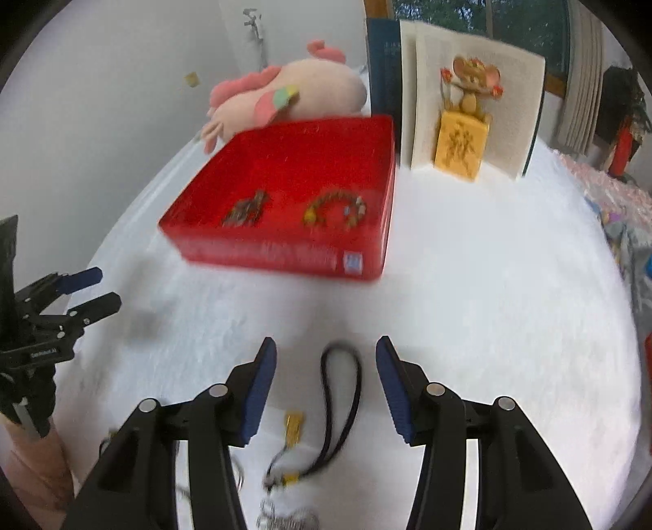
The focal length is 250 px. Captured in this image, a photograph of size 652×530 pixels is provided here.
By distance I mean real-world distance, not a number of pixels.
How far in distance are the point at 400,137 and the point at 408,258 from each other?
201mm

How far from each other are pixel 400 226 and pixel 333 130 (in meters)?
0.19

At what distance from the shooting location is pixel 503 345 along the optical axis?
164 millimetres

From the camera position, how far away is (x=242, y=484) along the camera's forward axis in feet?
0.46

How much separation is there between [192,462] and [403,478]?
15.4cm

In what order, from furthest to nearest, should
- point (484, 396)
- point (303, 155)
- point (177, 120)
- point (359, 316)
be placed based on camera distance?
point (177, 120), point (303, 155), point (359, 316), point (484, 396)

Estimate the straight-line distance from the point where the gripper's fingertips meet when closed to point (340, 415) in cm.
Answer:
7.5

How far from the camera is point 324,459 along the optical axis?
0.14 m

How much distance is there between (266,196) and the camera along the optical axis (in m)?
0.32

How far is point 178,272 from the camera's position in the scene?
0.28 metres

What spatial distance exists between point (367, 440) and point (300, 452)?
50mm

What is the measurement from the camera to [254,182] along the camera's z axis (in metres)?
0.36

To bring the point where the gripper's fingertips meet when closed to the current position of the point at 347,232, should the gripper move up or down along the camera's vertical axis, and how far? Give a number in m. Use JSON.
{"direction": "up", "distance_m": 0.069}

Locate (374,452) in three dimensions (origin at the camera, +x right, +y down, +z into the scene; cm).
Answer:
(3.5, 12.4, 14.4)

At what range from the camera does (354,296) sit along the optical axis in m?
0.22

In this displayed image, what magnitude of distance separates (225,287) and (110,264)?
1.061 feet

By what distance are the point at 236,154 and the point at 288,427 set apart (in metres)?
0.39

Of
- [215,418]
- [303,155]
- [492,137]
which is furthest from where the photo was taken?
[303,155]

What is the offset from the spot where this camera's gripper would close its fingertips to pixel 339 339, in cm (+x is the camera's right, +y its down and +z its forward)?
(1.1, 1.3, 7.1)

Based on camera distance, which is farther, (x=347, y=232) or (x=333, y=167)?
(x=333, y=167)

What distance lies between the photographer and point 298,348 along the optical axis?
202 millimetres

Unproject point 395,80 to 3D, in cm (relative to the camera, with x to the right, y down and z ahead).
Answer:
(9.2, -26.0, 24.4)

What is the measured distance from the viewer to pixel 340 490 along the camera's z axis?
131 mm

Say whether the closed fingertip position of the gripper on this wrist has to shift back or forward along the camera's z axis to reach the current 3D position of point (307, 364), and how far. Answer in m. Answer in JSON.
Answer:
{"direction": "forward", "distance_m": 0.063}

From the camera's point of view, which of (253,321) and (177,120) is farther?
(177,120)

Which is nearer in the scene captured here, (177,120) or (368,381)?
(368,381)

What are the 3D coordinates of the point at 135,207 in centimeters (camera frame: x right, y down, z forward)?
(-44.9, -16.8, 44.9)
